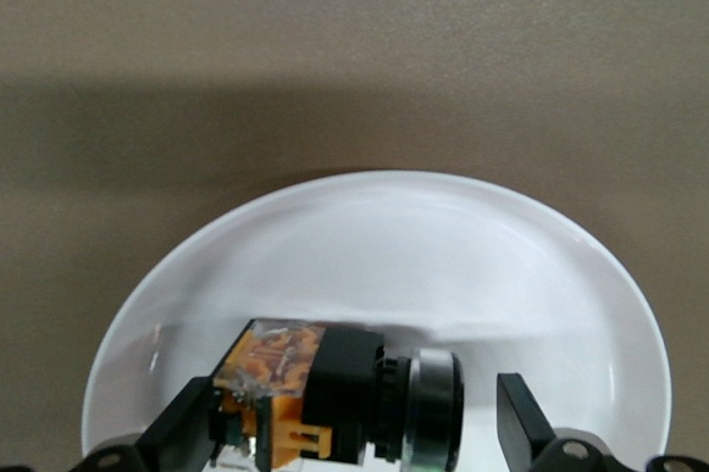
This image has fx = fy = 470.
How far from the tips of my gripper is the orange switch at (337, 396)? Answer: The distance separating the orange switch at (337, 396) from the fingertips is 4.7 cm.
